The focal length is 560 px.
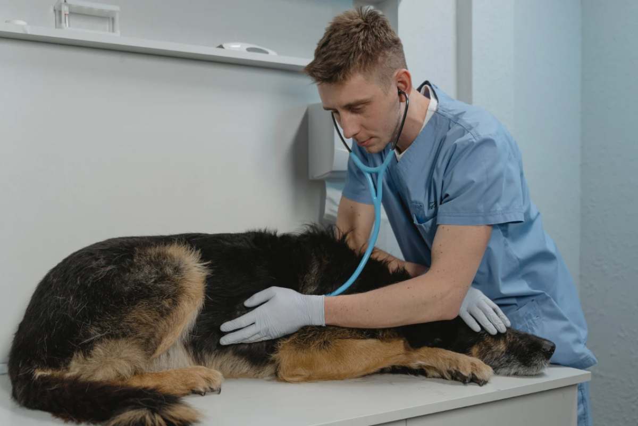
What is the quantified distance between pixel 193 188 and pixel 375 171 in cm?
73

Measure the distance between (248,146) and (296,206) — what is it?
0.92ft

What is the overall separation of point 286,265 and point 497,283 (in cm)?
57

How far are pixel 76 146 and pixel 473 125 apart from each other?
1162 mm

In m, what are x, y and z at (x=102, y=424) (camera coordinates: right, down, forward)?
(-0.39, 0.38, 1.01)

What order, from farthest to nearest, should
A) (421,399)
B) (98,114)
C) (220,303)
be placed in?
(98,114), (220,303), (421,399)

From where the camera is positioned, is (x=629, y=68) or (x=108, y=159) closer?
(x=108, y=159)

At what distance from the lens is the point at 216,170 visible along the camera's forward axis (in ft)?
6.29

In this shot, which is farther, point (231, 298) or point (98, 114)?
point (98, 114)

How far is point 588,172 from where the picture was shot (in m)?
2.56

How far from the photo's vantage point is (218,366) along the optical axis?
1.37 metres

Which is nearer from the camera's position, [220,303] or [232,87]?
[220,303]

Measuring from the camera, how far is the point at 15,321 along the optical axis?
161cm

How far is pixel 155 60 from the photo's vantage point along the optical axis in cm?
179

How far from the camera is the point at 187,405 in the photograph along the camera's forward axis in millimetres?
993

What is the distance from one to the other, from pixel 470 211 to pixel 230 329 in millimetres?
656

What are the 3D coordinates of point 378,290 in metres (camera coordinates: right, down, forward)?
(0.15, 0.19, 1.36)

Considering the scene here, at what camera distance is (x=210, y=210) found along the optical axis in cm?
192

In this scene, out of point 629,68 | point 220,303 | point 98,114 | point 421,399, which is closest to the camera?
point 421,399

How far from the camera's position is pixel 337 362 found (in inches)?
52.3

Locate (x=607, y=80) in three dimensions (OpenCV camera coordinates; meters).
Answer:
(1.27, -0.58, 2.46)

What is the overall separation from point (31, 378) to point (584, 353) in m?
1.38

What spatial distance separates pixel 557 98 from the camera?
2531mm
